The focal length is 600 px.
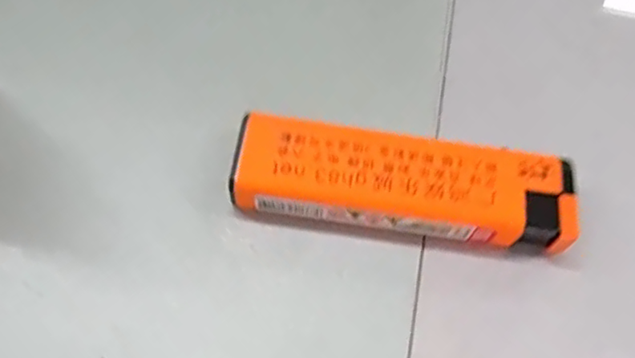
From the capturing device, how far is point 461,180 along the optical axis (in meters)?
0.14

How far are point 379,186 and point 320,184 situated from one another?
0.045ft

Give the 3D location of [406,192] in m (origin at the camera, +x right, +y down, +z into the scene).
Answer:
(0.021, 0.003, 0.140)

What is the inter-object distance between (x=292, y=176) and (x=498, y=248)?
0.05m

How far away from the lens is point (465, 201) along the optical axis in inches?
5.48

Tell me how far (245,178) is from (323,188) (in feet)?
0.06

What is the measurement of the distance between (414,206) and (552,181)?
1.31 inches

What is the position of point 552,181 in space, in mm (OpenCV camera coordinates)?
(56, 0, 142)

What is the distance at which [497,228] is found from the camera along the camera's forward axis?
140 millimetres

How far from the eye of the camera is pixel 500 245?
5.67 inches

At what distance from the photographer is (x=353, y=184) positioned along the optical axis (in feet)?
0.46

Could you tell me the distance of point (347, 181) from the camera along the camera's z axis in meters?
0.14

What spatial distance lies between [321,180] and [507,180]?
0.04 m

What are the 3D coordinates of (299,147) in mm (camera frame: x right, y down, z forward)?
(-4, -7, 143)

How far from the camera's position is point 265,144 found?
0.464ft

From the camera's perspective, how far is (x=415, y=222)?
0.14m

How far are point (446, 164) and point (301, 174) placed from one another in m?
0.04

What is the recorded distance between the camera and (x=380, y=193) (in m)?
0.14
